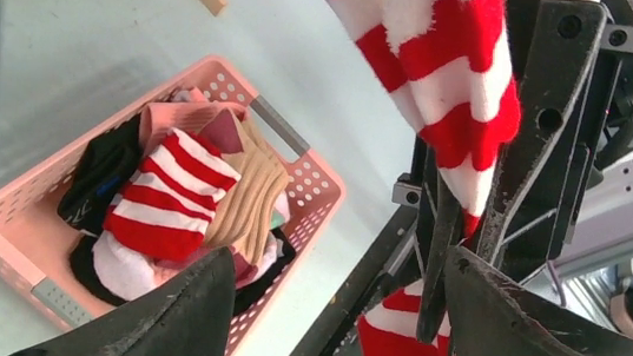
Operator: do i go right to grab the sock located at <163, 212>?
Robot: Nope.
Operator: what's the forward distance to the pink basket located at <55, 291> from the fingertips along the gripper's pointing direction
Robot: 8.7 cm.
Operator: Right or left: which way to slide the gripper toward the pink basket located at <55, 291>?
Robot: Left.
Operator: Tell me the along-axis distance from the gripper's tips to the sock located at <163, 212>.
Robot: 17.3 cm.
